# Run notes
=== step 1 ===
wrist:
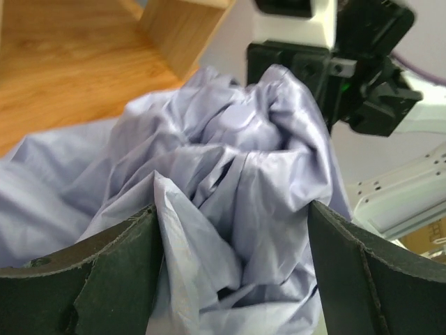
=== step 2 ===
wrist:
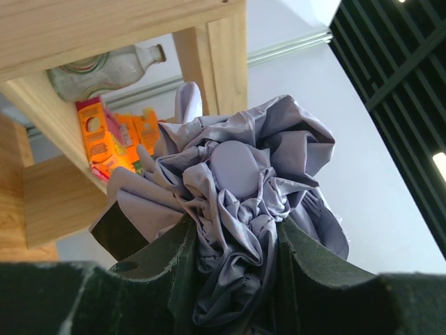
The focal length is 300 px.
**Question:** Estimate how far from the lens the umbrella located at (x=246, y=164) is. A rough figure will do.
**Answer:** I'd say 10 cm.

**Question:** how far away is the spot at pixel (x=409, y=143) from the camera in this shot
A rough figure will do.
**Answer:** The spot at pixel (x=409, y=143) sits about 236 cm away.

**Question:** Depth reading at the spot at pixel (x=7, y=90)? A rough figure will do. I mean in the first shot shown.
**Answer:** 47 cm.

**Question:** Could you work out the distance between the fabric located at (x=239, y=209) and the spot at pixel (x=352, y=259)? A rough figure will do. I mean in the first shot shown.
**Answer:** Close to 6 cm.

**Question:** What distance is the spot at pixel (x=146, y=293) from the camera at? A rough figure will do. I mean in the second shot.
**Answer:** Depth: 4 cm.

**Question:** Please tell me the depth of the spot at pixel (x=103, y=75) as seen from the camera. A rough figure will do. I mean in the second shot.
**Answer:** I'd estimate 45 cm.

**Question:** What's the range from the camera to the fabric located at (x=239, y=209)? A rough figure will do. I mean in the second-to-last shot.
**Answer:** 14 cm, roughly.

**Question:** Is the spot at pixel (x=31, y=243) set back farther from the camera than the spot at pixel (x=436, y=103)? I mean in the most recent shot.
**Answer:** No

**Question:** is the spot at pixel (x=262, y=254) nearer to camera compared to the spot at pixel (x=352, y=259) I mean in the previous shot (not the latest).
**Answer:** No

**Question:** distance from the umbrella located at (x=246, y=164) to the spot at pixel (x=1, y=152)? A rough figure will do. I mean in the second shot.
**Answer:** I get 73 cm.

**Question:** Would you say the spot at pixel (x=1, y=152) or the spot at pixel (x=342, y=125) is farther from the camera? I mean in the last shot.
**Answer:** The spot at pixel (x=342, y=125) is the more distant one.

